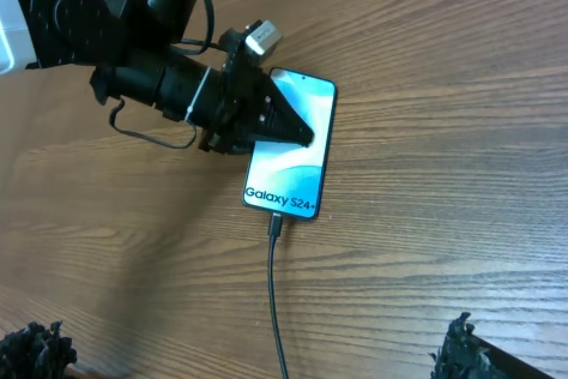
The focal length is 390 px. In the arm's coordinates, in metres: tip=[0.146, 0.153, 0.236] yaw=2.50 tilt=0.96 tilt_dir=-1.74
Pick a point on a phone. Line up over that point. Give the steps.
Phone: at (286, 166)
Spot straight below the gripper: (433, 360)
Gap right in the picture ≈ -0.107 m
Gap up in the picture ≈ 0.183 m
Picture right, in the arm's axes = (cos(yaw), sin(yaw)) = (cos(2.50), sin(2.50)) = (-0.801, 0.598)
Picture up, in the arm's axes = (-sin(yaw), cos(yaw)) = (-0.598, -0.801)
Move = gap right · picture right + gap up · picture up = -0.107 · (-0.801, 0.598) + 0.183 · (-0.598, -0.801) = (-0.024, -0.211) m
Goal = tip + move = (0.146, 0.153) + (-0.024, -0.211) = (0.122, -0.058) m
Distance to move = √((-0.024)² + (-0.211)²) = 0.212 m
Already lined up (within 0.02 m)? 0.212 ≥ 0.02, so no
